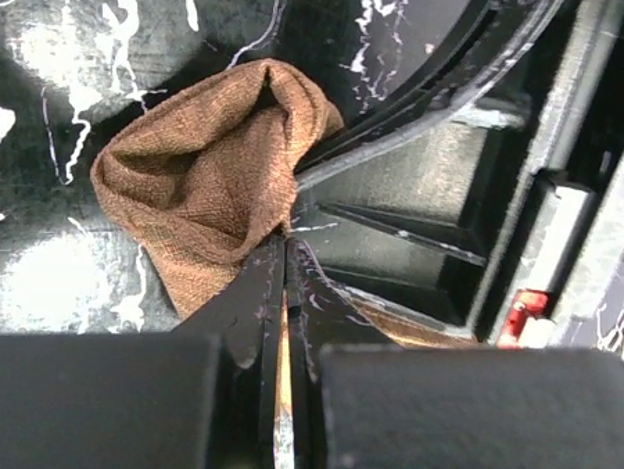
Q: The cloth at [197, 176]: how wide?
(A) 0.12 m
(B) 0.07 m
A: B
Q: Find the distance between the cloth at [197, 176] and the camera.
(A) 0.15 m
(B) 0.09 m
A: A
